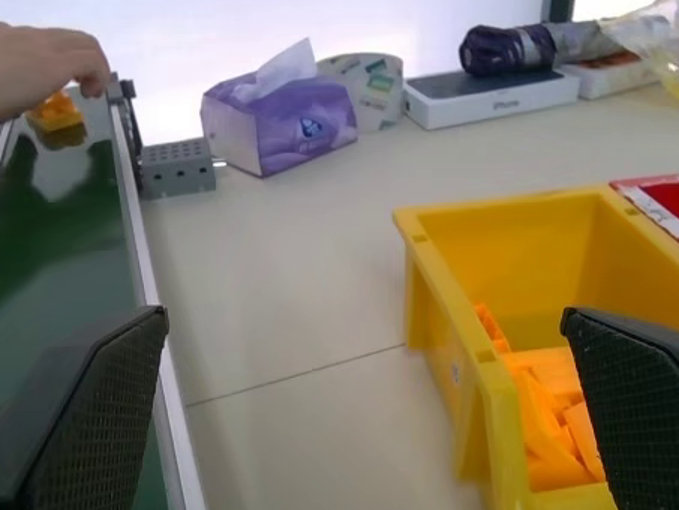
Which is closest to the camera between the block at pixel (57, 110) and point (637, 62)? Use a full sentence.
Between the block at pixel (57, 110) and point (637, 62), the one that comes first in depth is the block at pixel (57, 110).
